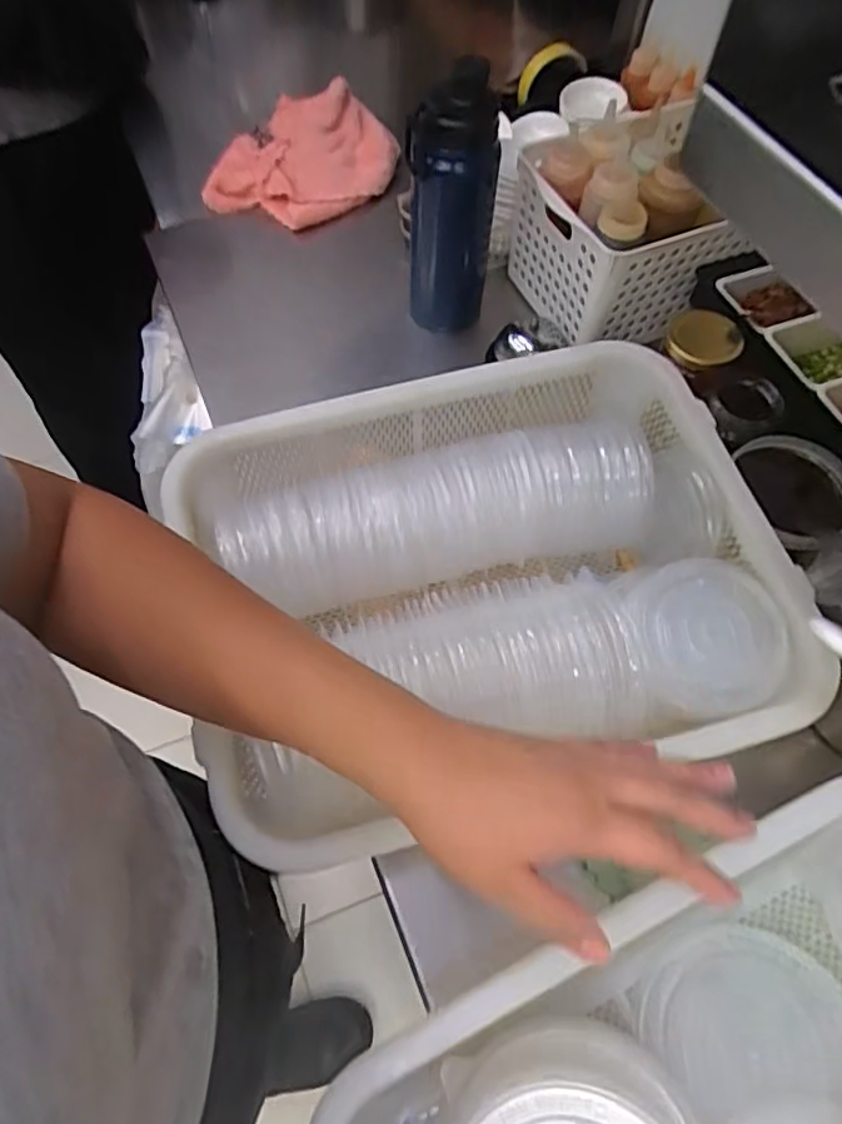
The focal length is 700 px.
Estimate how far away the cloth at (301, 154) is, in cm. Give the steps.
Endpoints: (209, 210), (350, 88)
Real size: about 22.5 cm
Size in pixels = sqrt((350 - 209)^2 + (210 - 88)^2) = 186 px
Distance from the camera = focal length * real size / size in pixels = 700 * 22.5 / 186 = 84.7 cm
